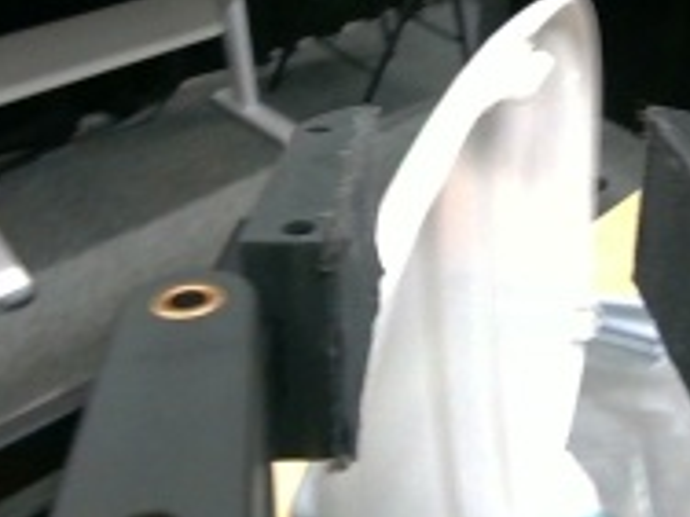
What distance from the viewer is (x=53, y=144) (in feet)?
7.314

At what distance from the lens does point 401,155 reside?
6.832 ft

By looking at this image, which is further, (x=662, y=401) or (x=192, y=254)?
(x=192, y=254)

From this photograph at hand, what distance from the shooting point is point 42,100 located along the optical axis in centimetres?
217.6

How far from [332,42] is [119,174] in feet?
3.096

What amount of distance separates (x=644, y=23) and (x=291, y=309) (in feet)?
5.099

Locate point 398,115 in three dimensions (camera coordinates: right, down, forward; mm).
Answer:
(156, -409, 2256)

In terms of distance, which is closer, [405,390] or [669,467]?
[405,390]

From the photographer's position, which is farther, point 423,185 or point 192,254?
point 192,254

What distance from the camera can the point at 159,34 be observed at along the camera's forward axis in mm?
2102

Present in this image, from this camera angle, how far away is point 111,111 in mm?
2319

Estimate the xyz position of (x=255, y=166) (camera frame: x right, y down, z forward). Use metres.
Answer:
(-0.226, -0.241, 2.114)

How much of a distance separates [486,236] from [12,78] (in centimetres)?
192.9

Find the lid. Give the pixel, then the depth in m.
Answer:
(497, 309), 0.182 m

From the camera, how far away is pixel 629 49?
1507 millimetres

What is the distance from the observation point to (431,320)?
0.157 m

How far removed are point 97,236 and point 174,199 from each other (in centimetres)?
20.1

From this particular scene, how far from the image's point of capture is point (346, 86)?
7.998 ft
